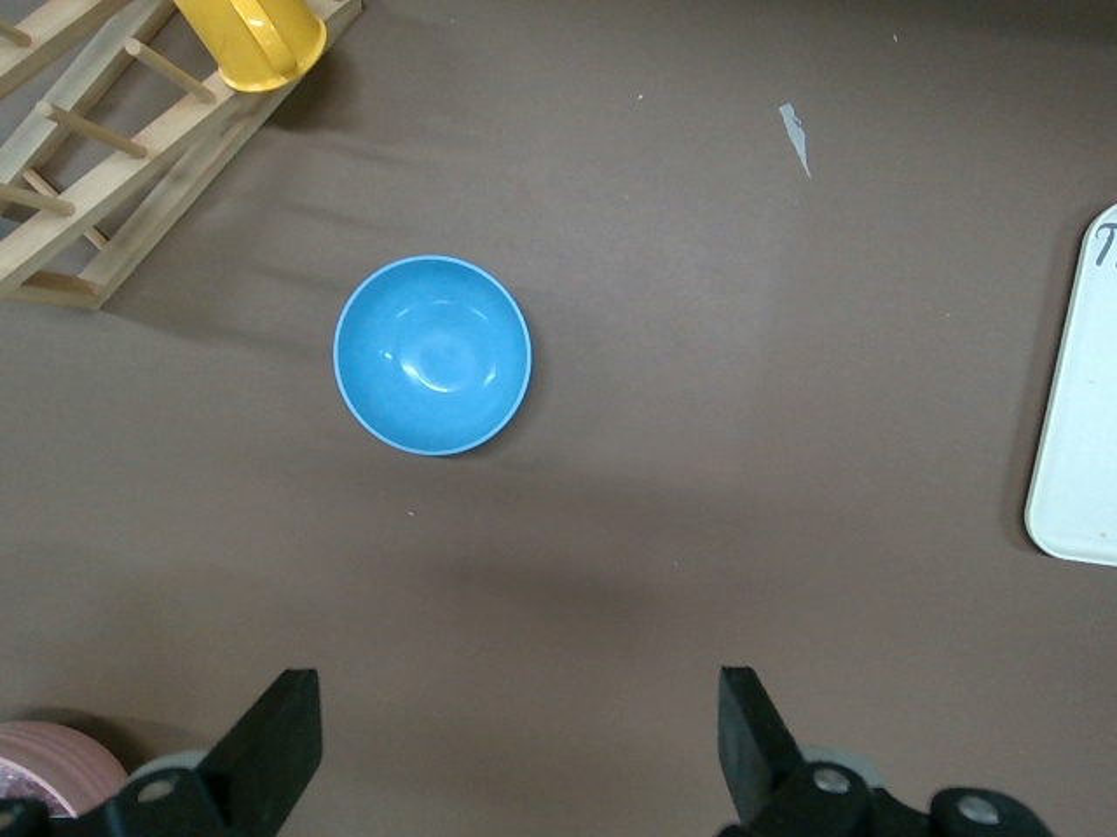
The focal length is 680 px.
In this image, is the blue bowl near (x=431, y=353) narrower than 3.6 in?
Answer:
no
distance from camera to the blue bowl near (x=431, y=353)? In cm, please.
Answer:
49.8 cm
